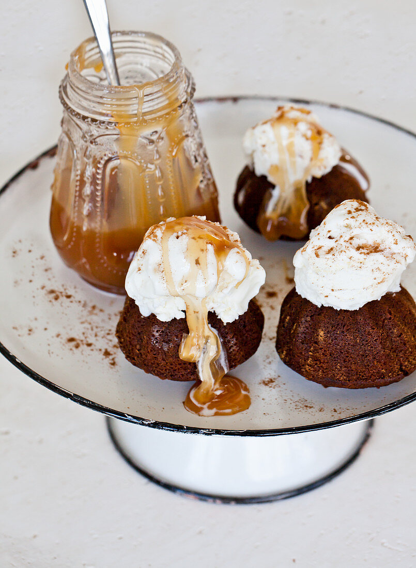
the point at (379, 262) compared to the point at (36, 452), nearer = point at (379, 262)
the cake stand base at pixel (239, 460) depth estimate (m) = 0.557
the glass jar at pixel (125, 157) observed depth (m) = 0.514
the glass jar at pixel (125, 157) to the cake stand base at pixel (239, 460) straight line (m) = 0.158
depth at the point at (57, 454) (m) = 0.587
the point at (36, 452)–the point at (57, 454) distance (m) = 0.011
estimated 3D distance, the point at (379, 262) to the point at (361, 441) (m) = 0.145
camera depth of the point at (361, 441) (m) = 0.587
